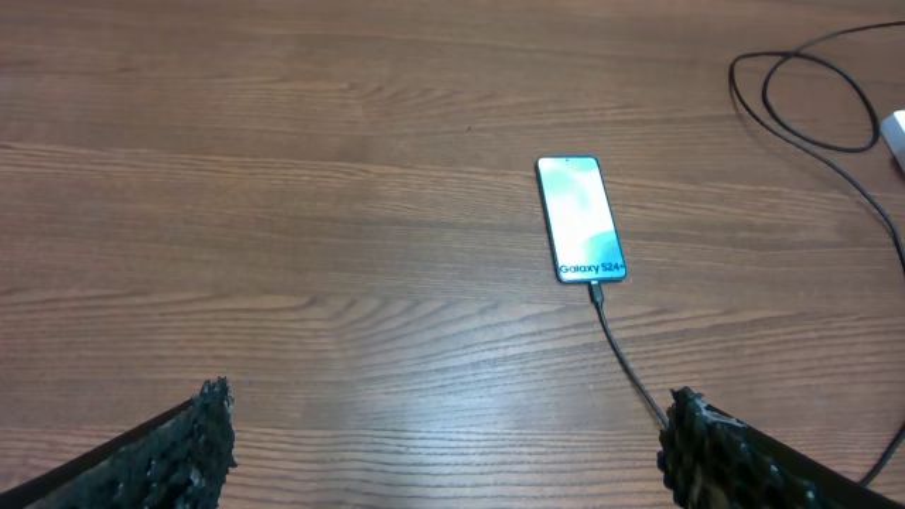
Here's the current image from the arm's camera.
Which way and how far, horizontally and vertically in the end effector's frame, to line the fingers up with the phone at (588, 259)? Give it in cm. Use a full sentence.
In the gripper's frame, pointing the fingers straight at the phone at (588, 259) calls for a shift of 14.3 centimeters right and 14.6 centimeters down.
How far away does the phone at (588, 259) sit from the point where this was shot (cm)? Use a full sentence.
The camera depth at the phone at (588, 259) is 48.7 centimeters.
